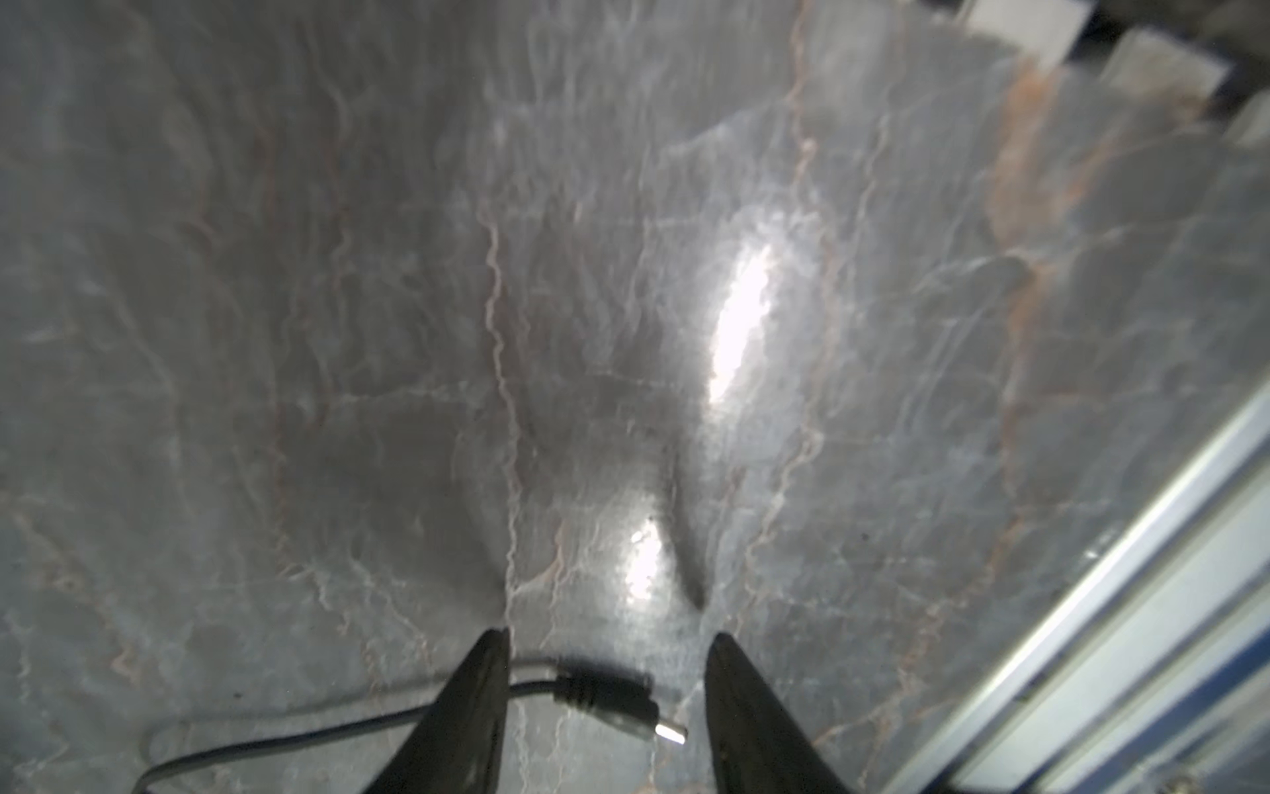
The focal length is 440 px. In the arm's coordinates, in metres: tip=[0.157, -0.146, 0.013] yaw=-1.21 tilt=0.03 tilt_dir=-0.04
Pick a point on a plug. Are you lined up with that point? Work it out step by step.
Plug: at (623, 703)
Spot straight below the gripper: (603, 619)
Gap right in the picture ≈ 0.005 m
Gap up in the picture ≈ -0.024 m
Picture right, in the arm's axes = (cos(yaw), sin(yaw)) = (cos(-1.21), sin(-1.21)) = (0.353, -0.936)
Picture up, in the arm's axes = (-sin(yaw), cos(yaw)) = (0.936, 0.353)
Move = gap right · picture right + gap up · picture up = 0.005 · (0.353, -0.936) + (-0.024) · (0.936, 0.353) = (-0.021, -0.013) m
Target = tip + move = (0.157, -0.146) + (-0.021, -0.013) = (0.136, -0.159) m
Length of the move = √((-0.021)² + (-0.013)²) = 0.025 m
Lined up (within 0.02 m)? 0.025 ≥ 0.02, so no
